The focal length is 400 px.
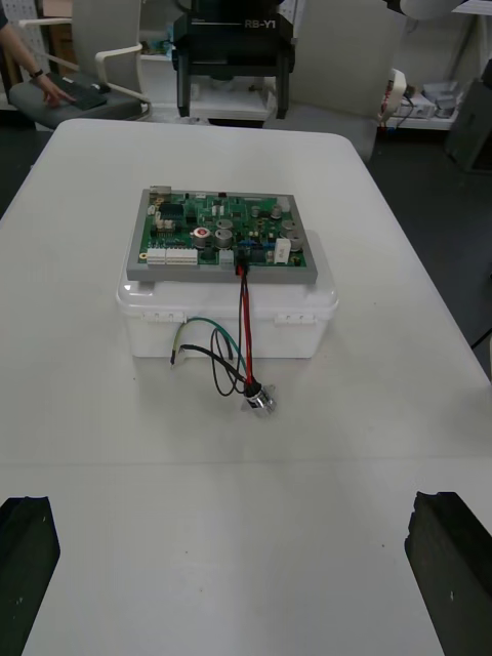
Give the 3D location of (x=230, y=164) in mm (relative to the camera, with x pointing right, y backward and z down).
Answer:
(-28, -906, -366)

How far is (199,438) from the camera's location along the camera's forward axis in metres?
0.438

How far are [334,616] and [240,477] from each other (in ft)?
0.469

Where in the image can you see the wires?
(248, 328)

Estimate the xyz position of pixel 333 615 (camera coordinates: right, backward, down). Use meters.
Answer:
(0.077, -0.335, 0.244)

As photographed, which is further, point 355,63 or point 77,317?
point 355,63

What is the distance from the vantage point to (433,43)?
2756mm

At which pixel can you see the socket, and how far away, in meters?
(258,401), 0.456 meters

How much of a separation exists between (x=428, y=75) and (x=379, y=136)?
55.6 cm

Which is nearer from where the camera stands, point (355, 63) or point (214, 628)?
point (214, 628)

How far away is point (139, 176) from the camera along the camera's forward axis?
32.50 inches

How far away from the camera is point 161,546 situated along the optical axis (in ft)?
1.183

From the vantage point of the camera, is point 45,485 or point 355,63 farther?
point 355,63

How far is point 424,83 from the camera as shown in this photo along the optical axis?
290.1 centimetres

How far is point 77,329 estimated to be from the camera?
0.530m

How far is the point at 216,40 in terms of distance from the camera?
1.294 ft

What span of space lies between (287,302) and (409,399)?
8.19 inches

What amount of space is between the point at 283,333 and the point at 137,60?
5.309 ft

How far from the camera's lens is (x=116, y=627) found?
0.318 meters
